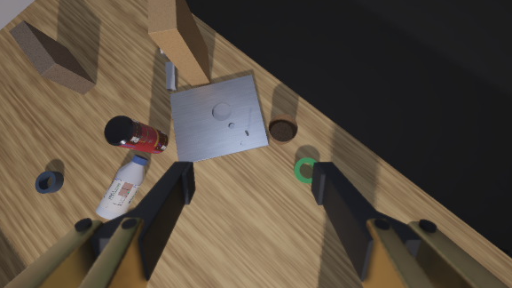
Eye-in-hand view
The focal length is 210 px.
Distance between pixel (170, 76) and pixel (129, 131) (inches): 7.8
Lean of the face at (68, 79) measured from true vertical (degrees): 0
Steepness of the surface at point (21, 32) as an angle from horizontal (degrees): 0
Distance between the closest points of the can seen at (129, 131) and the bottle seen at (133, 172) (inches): 0.6
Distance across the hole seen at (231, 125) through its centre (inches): 0.6
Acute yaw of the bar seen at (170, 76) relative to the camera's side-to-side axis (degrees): 83
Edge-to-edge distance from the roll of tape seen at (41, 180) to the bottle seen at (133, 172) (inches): 5.0
